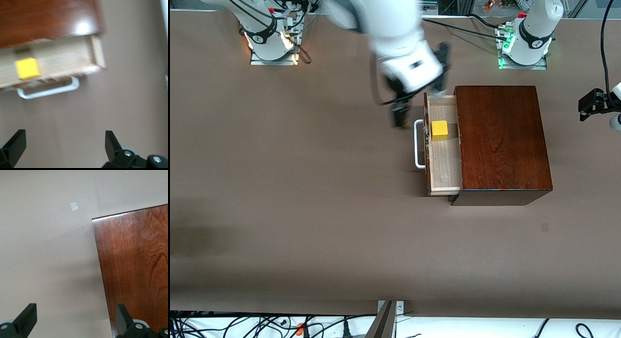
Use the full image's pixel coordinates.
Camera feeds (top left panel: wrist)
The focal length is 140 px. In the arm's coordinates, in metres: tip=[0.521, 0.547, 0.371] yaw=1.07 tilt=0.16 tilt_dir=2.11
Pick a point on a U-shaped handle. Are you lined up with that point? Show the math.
U-shaped handle: at (50, 91)
Spot straight below the gripper: (64, 101)
Error right in the image ≈ -0.042 m
Error up in the image ≈ 0.043 m
Image right, in the arm's axes = (cos(yaw), sin(yaw)) = (cos(1.07), sin(1.07)) = (0.480, 0.877)
Image up, in the arm's axes = (-sin(yaw), cos(yaw)) = (-0.877, 0.480)
Move = error right × image right + error up × image up = -0.042 × (0.480, 0.877) + 0.043 × (-0.877, 0.480) = (-0.058, -0.016) m
Goal = tip + move = (0.521, 0.547) + (-0.058, -0.016) = (0.463, 0.531) m
Length of the move = √((-0.058)² + (-0.016)²) = 0.060 m
Lined up (within 0.02 m)? 0.060 ≥ 0.02, so no
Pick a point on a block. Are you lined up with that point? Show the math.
Block: at (27, 68)
Spot straight below the gripper: (64, 101)
Error right in the image ≈ -0.100 m
Error up in the image ≈ 0.108 m
Image right, in the arm's axes = (cos(yaw), sin(yaw)) = (cos(1.07), sin(1.07)) = (0.480, 0.877)
Image up, in the arm's axes = (-sin(yaw), cos(yaw)) = (-0.877, 0.480)
Move = error right × image right + error up × image up = -0.100 × (0.480, 0.877) + 0.108 × (-0.877, 0.480) = (-0.143, -0.036) m
Goal = tip + move = (0.521, 0.547) + (-0.143, -0.036) = (0.378, 0.511) m
Length of the move = √((-0.143)² + (-0.036)²) = 0.147 m
Lined up (within 0.02 m)? 0.147 ≥ 0.02, so no
